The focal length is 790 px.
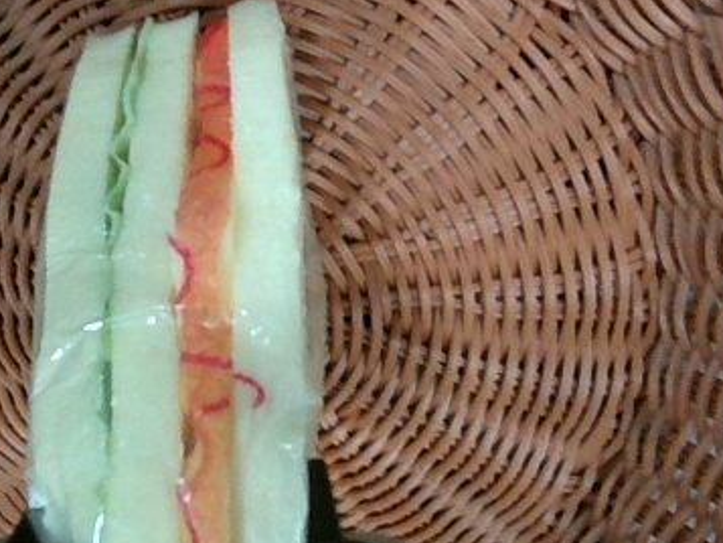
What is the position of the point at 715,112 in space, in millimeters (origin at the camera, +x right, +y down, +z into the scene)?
(73, -33, 167)

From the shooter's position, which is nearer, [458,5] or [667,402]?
[458,5]

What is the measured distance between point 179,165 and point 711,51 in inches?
4.27

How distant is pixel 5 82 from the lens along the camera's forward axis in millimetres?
194

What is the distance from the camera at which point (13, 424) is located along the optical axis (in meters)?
0.226

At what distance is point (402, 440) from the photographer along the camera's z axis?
0.220m

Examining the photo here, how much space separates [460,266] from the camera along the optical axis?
0.662 feet

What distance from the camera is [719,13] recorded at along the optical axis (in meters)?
0.152

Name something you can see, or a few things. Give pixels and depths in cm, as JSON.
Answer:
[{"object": "basket weave", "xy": [555, 207], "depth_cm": 19.7}, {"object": "sandwich", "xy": [181, 306], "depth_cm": 13.7}]

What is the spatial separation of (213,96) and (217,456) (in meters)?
0.070

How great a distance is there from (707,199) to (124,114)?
130 mm

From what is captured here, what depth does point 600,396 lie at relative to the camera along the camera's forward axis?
0.212m

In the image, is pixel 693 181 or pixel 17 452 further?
pixel 17 452

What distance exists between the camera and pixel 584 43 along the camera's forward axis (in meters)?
0.184

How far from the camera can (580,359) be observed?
20.9 cm

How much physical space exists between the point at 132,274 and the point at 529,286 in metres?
0.105

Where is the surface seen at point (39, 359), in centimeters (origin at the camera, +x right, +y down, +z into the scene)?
(-5.7, 1.5, 13.6)
